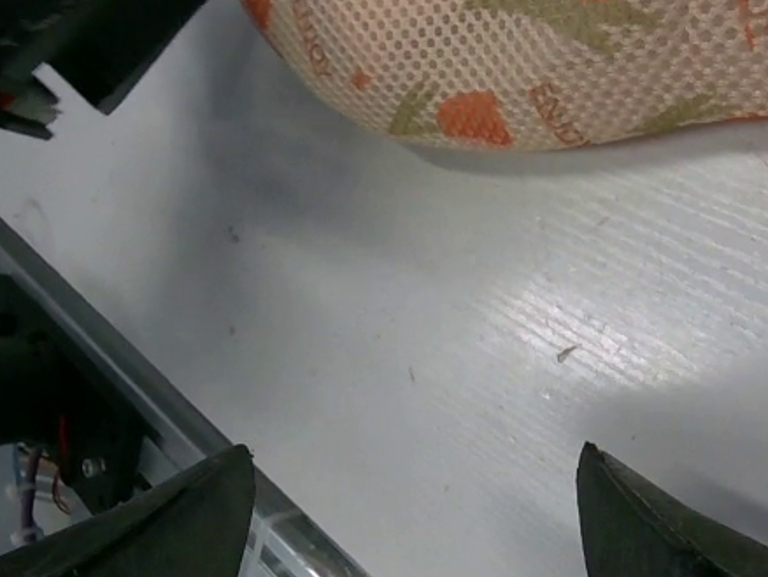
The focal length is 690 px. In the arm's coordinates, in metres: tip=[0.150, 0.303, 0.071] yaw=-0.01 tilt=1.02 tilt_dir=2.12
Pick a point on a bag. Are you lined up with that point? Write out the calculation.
Bag: at (598, 34)
Where the gripper would land if lowered straight down: (564, 434)
Offset right in the picture ~ 0.025 m
Offset up in the picture ~ 0.094 m
Picture right, in the arm's axes = (cos(yaw), sin(yaw)) = (cos(-0.01), sin(-0.01)) = (1.000, -0.010)
Picture up, in the arm's axes = (-sin(yaw), cos(yaw)) = (0.010, 1.000)
Move = offset right * picture right + offset up * picture up = 0.025 * (1.000, -0.010) + 0.094 * (0.010, 1.000) = (0.026, 0.094) m
New position = tip + move = (0.150, 0.303) + (0.026, 0.094) = (0.176, 0.397) m
Length of the move = sqrt(0.026**2 + 0.094**2) = 0.098 m
Lined up (within 0.02 m)? 0.098 >= 0.02, so no
